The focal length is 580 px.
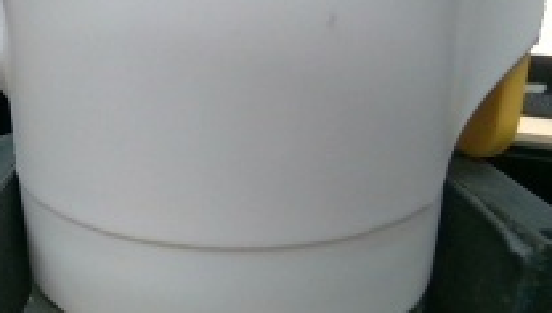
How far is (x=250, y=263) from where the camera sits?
0.061m

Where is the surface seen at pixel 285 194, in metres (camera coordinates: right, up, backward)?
(0.001, -0.004, -0.059)

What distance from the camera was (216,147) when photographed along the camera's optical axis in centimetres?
5.6

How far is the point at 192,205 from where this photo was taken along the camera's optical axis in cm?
5.8

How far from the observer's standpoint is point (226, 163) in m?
0.057

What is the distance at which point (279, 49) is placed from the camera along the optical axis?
0.174 ft

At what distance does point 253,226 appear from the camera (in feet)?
0.196

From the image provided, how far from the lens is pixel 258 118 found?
0.055m

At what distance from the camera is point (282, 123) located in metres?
0.056

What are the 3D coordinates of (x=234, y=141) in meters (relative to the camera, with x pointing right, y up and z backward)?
(-0.004, 0.001, -0.056)

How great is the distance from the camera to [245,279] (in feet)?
0.203
